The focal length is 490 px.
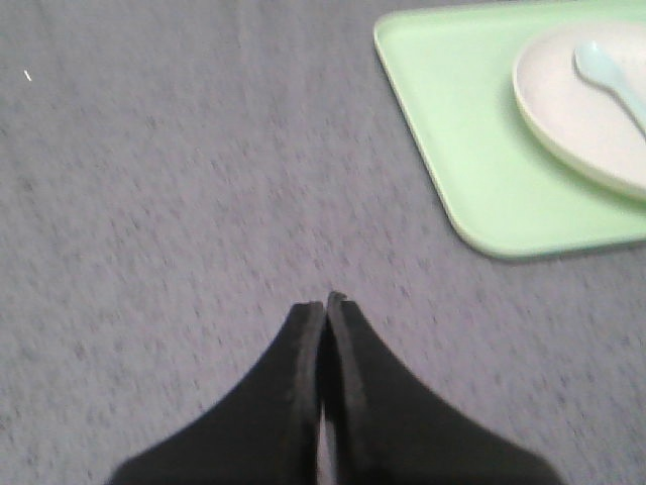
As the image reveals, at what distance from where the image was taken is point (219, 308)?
0.901ft

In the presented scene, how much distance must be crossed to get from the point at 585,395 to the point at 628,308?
2.50 inches

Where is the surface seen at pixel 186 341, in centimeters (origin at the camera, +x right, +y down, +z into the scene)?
(-7.3, 6.4, 26.2)

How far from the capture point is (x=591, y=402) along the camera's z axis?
9.50 inches

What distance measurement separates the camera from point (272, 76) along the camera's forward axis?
1.405 ft

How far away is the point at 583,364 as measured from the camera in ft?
0.83

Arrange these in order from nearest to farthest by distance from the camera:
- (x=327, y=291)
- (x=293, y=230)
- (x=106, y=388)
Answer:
(x=106, y=388) < (x=327, y=291) < (x=293, y=230)

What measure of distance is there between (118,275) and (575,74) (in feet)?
1.29

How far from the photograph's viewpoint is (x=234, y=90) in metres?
0.41

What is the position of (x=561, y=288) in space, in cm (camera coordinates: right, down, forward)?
(13.6, 3.9, 28.5)

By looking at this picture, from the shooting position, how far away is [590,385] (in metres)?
0.25

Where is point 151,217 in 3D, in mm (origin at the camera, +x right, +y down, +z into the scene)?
(-111, -2, 320)

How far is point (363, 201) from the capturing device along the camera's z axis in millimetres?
331

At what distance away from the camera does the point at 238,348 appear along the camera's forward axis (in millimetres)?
259

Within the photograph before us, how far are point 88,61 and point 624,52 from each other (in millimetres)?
470

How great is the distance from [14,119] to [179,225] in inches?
7.25

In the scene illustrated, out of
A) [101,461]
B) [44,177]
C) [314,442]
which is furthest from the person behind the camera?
[44,177]

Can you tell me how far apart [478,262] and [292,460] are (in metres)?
0.26

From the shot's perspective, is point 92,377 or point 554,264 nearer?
point 92,377

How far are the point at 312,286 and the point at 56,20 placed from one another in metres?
0.40

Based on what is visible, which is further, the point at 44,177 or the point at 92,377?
the point at 44,177

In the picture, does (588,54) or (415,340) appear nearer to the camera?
(415,340)

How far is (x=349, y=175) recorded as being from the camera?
0.35 meters
